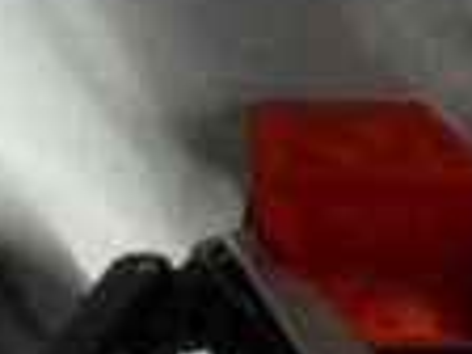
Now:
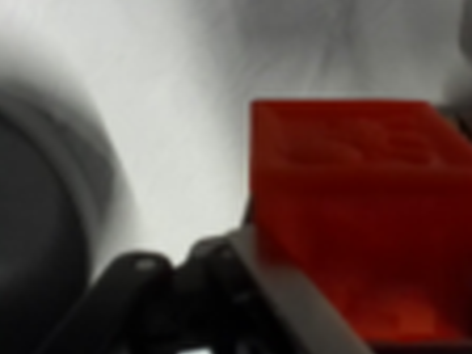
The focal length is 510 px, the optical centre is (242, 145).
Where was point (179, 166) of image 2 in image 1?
hidden
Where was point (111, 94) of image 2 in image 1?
[75, 210]
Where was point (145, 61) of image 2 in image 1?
[123, 157]
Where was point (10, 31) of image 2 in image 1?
out of view
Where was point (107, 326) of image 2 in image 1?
on the gripper
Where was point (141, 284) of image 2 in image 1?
on the gripper
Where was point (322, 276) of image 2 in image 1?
on the gripper
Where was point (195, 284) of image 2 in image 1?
on the gripper
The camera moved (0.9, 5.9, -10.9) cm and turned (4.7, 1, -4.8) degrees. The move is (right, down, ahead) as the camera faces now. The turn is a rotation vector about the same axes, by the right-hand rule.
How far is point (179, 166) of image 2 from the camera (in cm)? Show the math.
Match in image 1: hidden, so can't triangulate
Depth ≈ 28.7 cm
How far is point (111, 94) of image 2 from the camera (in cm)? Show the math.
Match in image 1: (75, 210)
Lens distortion: small
With the camera's turn undone = (75, 210) rotated by (-4.7, -1, 4.8) degrees = (56, 239)
Disparity in y = 239 − 94 = 145 px
Pixels from centre = 239 − 145 = 94 px
Depth = (focal length × move down − pixels from centre × move ahead) / disparity = (510 × 5.9 − 94 × (-10.9)) / 145 = (3009 − (-1024.6)) / 145 = 4033.6 / 145 = 27.8 cm
